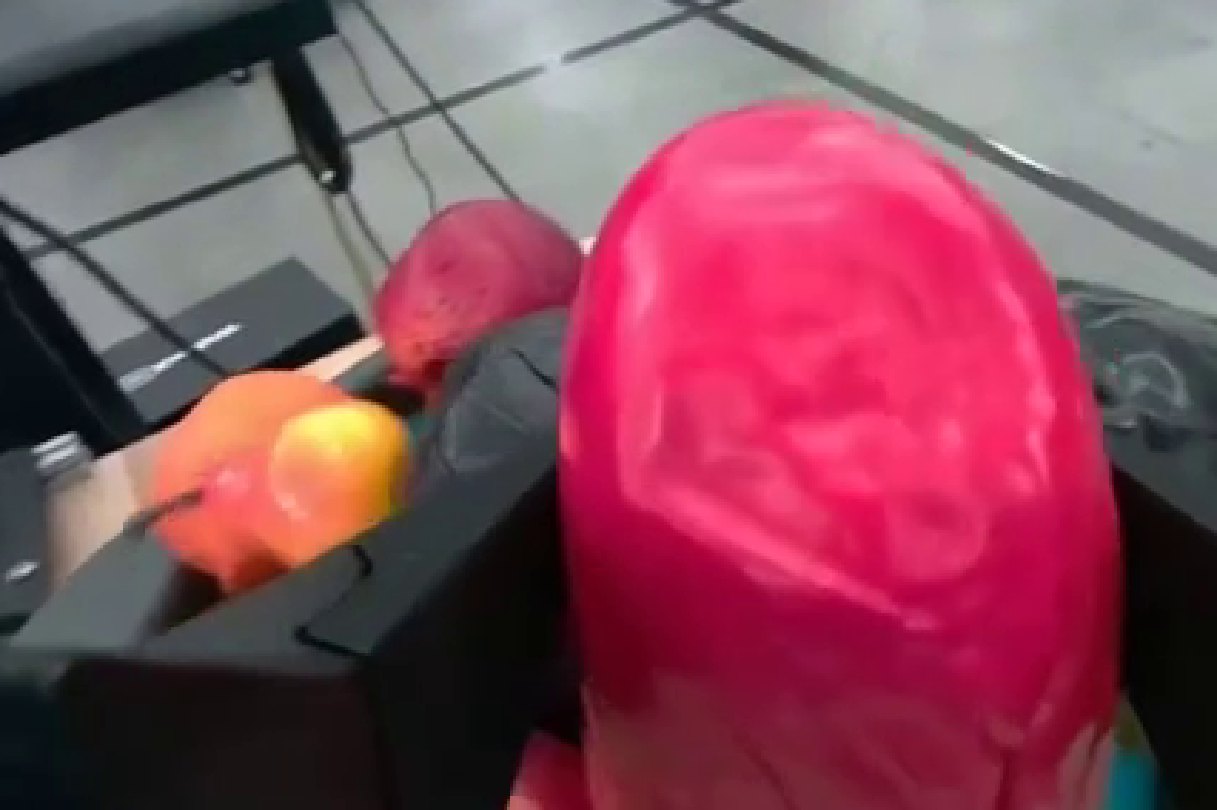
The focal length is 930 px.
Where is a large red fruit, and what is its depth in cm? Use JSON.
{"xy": [822, 449], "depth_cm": 7.4}
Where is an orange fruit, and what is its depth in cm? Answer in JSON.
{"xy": [280, 477], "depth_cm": 15.5}
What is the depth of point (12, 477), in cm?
48.1
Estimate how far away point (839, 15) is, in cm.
301.2
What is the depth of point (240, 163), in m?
2.565
